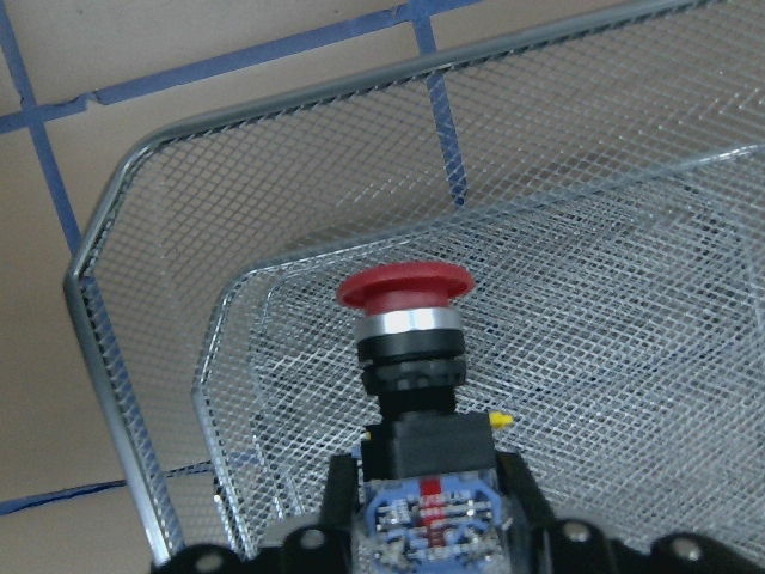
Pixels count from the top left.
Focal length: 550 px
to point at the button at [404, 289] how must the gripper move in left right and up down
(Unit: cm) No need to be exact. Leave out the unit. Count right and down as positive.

(-1, -6)

